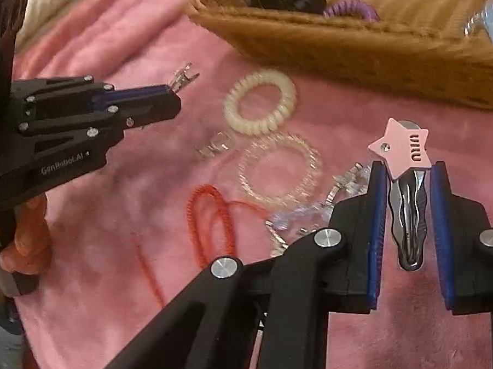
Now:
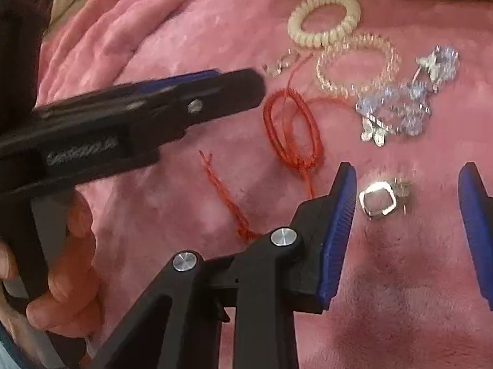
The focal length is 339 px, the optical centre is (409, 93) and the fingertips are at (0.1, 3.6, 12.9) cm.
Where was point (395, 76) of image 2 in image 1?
[311, 192]
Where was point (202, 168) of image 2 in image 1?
[134, 250]
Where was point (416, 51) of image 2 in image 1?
[337, 163]
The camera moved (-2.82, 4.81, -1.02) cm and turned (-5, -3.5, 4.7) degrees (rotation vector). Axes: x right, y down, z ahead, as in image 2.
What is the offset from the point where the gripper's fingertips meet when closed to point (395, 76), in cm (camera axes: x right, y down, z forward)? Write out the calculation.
In image 1: (311, 192)
Lens distortion: small
With the camera's turn undone = (311, 192) rotated by (5, 3.5, -4.7) degrees = (342, 166)
Parallax in y = 166 - 76 = 90 px
Pixels from centre = 166 - 93 = 73 px
Depth = (focal length · move down - pixels from centre · move ahead) / parallax = (339 · 4.81 - 73 · (-1.02)) / 90 = (1630.59 - (-74.46)) / 90 = 1705.05 / 90 = 18.9 cm
Right of the camera = (x - centre x) · depth / focal length = (395 - 409) · 18.9 / 339 = -0.8 cm
Down from the camera = (y - centre y) · depth / focal length = (76 - 93) · 18.9 / 339 = -0.9 cm
Offset = (right, down, depth) - fingertips = (-0.8, -0.9, 18.9) - (0.1, 3.6, 12.9) = (-0.9, -4.5, 6.0) cm
If I closed now, would that point be between the fingertips? no
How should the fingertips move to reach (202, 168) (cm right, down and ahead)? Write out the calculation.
In image 1: (134, 250)
Lens distortion: too large to triangulate
Depth ≈ 15.7 cm
Right of the camera ≈ -11.3 cm
Down from the camera ≈ 4.1 cm
Offset = (right, down, depth) - fingertips = (-11.3, 4.1, 15.7) - (0.1, 3.6, 12.9) = (-11.4, 0.5, 2.8) cm
If I closed now, would that point be between the fingertips? no
